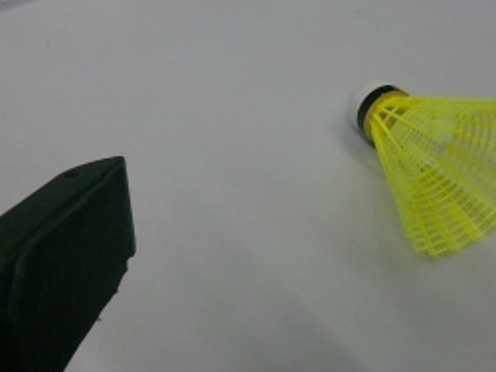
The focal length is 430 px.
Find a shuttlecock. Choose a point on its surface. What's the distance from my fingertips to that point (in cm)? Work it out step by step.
Where the fingertips would meet: pixel (337, 171), depth ≈ 11.2 cm
Shuttlecock: pixel (449, 167), depth ≈ 18.9 cm
Forward = object depth − fingertip depth = 18.9 − 11.2 = 7.7 cm
Right of the fingertips ≈ 5.5 cm
Down from the fingertips ≈ 0.3 cm
Total distance = √(forward² + right² + down²) = √(7.7² + 5.5² + 0.3²) = 9.5 cm
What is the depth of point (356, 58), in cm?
24.7
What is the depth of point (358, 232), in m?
0.173
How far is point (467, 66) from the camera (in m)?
0.247
